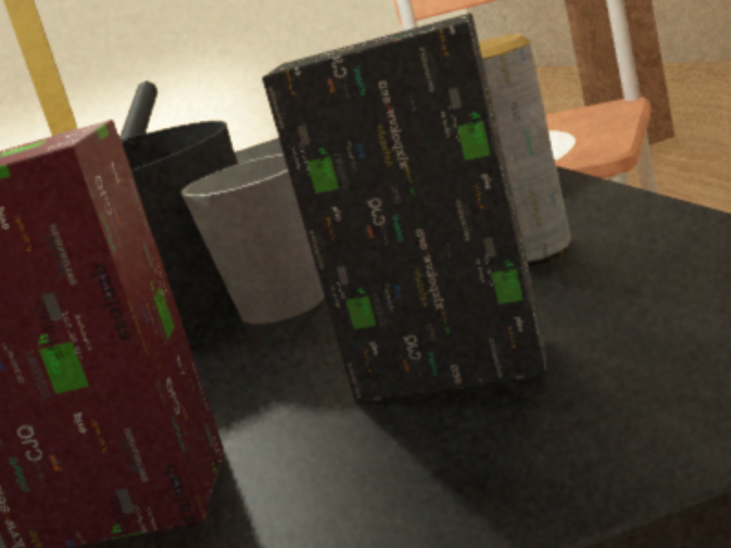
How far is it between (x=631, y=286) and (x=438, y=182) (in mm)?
155

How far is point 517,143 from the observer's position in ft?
1.882

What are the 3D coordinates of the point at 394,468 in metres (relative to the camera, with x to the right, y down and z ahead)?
(0.012, 0.082, 0.413)

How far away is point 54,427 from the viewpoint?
0.394m

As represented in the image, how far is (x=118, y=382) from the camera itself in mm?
387

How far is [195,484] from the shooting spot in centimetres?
40.7

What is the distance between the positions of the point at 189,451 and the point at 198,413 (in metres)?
0.030

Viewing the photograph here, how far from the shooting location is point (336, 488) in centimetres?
40.9

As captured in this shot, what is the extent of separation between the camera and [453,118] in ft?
1.387

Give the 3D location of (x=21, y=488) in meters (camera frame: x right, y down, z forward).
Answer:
(-0.147, 0.092, 0.403)

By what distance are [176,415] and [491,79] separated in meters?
0.277

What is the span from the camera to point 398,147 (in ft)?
1.413

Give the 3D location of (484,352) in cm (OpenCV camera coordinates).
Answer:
(5.5, 3.7, 45.9)

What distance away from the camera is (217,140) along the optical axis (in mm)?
671

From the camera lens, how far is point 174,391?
1.345 ft
